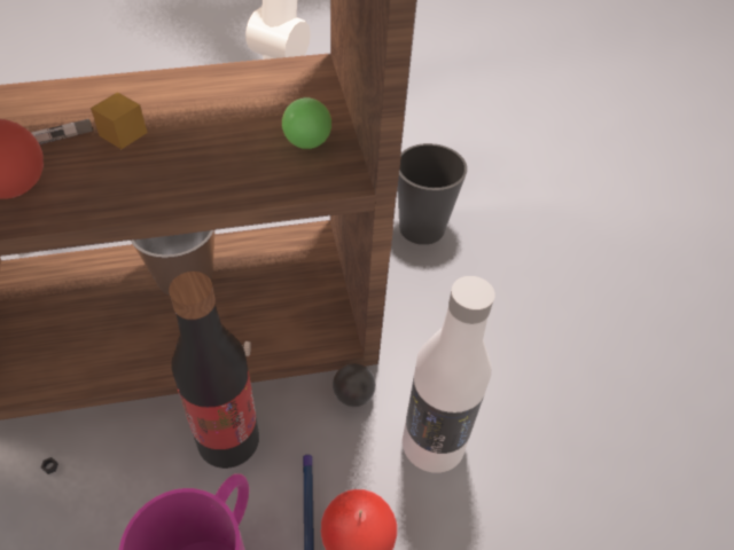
Query: distance camera the ball @ 306,123
I need it in cm. Leave out the unit.
Result: 51.7
Query: Compute the depth of the point at 369,401 in camera coordinates. I need it in cm. Leave out the unit.
Result: 67.2
Query: Estimate depth: the bottle @ 450,380. I need it in cm. Leave out the unit.
Result: 51.5
Query: Could you estimate how far the point at 126,256 is from the camera (cm)? Leave out the unit.
Result: 76.1
